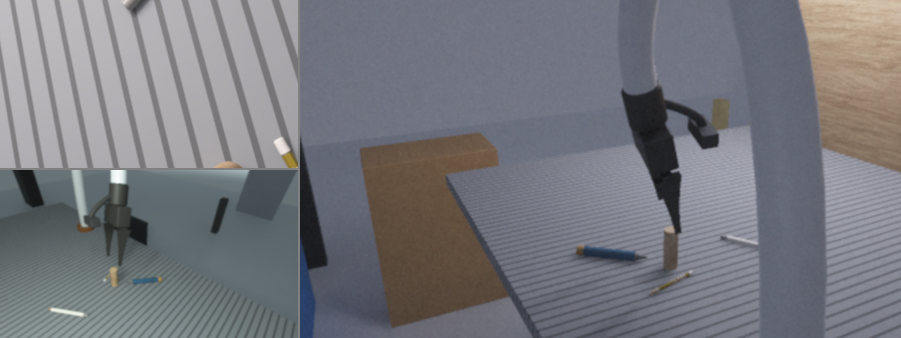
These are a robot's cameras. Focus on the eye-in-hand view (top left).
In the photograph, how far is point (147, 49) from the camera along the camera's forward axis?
25.2cm

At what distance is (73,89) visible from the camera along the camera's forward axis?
0.883 ft

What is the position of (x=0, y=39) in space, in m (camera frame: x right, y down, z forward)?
(-0.123, -0.037, 0.299)

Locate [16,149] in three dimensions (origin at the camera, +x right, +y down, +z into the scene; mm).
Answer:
(-104, 52, 280)

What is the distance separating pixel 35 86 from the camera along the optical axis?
281 millimetres

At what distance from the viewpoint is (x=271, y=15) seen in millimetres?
223

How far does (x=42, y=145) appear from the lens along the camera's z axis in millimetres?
273

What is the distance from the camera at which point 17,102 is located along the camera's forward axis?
11.23 inches

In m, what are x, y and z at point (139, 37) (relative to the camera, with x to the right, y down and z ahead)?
(-0.006, -0.035, 0.255)

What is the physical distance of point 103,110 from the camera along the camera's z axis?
258 mm

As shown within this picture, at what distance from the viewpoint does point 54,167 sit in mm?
267

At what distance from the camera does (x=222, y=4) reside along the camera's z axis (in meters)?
0.236
